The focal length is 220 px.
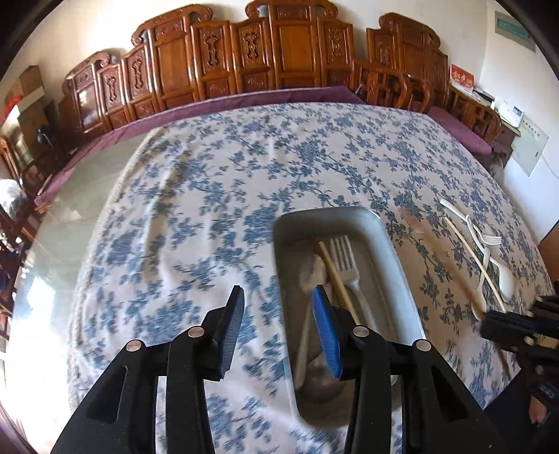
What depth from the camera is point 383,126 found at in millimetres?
474

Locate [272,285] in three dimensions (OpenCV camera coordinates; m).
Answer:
(-0.007, 0.054, 0.237)

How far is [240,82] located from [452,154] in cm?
109.7

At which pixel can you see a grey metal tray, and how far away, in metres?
[391, 251], 0.197 metres

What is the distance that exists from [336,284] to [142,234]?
29.1cm

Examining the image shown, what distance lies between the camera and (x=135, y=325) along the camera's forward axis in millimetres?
206

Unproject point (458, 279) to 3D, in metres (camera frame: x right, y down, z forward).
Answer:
(0.255, 0.059, 0.222)

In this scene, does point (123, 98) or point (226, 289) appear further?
point (123, 98)

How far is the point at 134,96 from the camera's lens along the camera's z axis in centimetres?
88.8

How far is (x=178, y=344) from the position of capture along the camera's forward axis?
0.225 ft

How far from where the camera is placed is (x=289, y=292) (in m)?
0.230

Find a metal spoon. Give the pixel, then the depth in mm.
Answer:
(314, 276), 238 mm

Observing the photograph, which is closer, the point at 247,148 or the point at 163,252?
the point at 163,252

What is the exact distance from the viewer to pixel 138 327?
20.5 cm

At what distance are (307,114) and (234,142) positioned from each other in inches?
8.78

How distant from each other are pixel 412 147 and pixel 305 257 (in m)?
0.415

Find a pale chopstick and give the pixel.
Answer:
[335,276]

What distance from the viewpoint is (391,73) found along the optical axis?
0.605 metres

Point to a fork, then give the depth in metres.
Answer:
[346, 258], 0.245 metres

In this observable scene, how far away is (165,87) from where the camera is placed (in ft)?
2.971

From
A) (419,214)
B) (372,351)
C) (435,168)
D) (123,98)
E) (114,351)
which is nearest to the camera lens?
(372,351)
